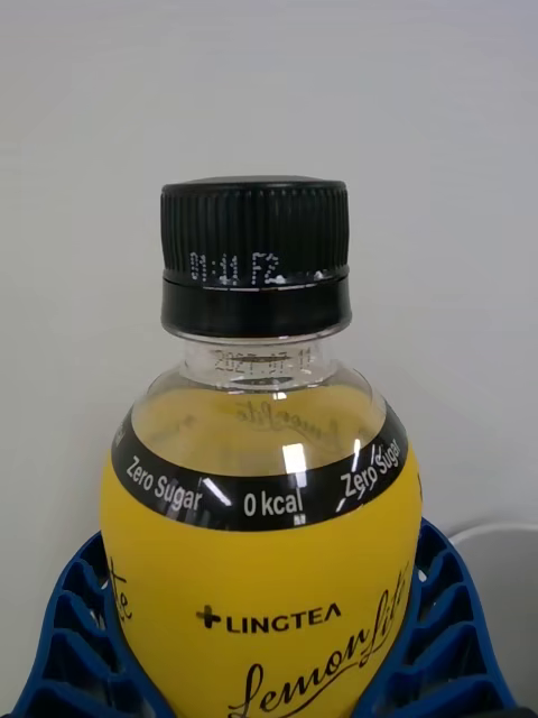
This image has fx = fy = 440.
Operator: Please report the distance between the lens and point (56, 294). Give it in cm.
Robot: 24.9 cm
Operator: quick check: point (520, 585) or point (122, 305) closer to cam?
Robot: Point (122, 305)
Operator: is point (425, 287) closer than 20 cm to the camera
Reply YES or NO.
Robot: NO
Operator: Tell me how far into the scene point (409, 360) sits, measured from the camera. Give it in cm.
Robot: 29.1 cm
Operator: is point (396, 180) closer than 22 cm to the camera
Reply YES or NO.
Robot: NO
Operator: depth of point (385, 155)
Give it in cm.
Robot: 28.1 cm
